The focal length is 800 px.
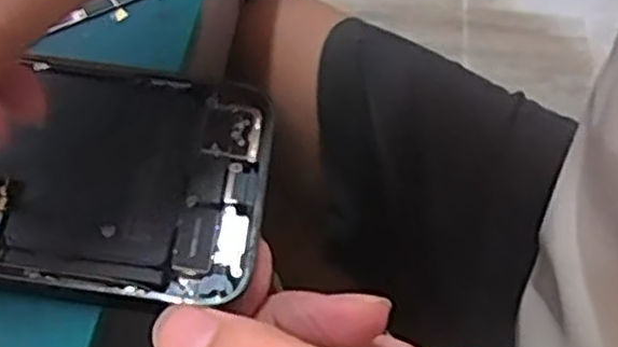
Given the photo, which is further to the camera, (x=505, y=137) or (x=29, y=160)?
(x=505, y=137)

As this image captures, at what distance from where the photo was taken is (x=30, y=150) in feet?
0.71

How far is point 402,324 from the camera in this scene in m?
0.53

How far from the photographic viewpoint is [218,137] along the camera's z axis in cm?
22.6

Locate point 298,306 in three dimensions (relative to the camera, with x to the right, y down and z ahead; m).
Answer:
(-0.003, 0.035, 0.214)

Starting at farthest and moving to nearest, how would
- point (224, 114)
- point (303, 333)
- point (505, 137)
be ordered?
point (505, 137), point (224, 114), point (303, 333)

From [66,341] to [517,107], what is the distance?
1.460ft

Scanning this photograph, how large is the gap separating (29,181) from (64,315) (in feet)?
0.13

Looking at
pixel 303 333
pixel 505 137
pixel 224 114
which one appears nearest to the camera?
pixel 303 333

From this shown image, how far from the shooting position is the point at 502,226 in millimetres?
539

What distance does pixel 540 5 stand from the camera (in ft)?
4.69

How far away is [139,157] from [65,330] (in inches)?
2.13

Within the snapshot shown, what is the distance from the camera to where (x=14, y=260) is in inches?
7.65

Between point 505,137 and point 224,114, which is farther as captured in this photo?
point 505,137

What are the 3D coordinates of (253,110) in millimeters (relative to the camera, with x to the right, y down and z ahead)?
(-17, -19, 235)

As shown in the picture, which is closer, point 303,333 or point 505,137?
point 303,333

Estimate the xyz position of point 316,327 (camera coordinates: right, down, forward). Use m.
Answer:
(0.001, 0.039, 0.209)

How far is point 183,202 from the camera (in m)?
0.21

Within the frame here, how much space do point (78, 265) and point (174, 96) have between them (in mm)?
64

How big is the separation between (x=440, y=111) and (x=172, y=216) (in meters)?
0.39

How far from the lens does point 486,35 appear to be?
1.38 metres

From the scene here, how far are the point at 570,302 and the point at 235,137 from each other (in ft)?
0.63

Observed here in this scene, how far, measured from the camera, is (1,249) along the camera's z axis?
0.20 metres
